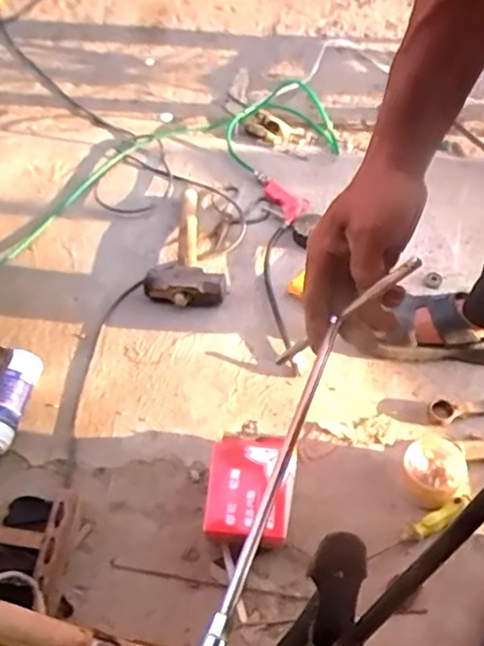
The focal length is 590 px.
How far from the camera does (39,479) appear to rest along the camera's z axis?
3.002 feet

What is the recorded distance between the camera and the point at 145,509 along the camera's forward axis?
2.843 ft

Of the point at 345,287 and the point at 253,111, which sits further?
the point at 253,111

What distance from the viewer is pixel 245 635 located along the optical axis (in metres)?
0.782

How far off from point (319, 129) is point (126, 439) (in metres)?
0.926

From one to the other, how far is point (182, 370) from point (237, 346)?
0.344 ft

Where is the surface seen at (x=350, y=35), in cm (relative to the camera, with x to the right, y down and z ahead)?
(29.8, -79.1, 164.6)

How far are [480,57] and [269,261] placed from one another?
2.414 ft

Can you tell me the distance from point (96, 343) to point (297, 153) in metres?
0.699

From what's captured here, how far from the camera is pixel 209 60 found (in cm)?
161.5

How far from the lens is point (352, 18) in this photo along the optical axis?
5.507 feet

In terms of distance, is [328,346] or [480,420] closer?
[328,346]

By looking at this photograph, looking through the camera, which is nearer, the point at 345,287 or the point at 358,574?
the point at 358,574

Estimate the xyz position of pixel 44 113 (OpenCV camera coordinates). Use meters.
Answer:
(-0.507, -0.536, 1.528)

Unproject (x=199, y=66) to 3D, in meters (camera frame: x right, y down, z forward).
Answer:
(-0.114, -0.689, 1.604)

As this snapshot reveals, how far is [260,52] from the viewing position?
162.0cm

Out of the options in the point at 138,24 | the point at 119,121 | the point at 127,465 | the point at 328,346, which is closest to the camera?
the point at 328,346

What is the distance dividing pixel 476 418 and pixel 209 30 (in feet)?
4.220

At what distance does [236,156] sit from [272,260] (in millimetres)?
376

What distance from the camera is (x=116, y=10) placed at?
1700mm

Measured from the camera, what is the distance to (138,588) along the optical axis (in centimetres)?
81.7

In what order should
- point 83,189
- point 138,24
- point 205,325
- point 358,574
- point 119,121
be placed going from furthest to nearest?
point 138,24, point 119,121, point 83,189, point 205,325, point 358,574

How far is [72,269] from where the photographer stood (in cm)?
116.4
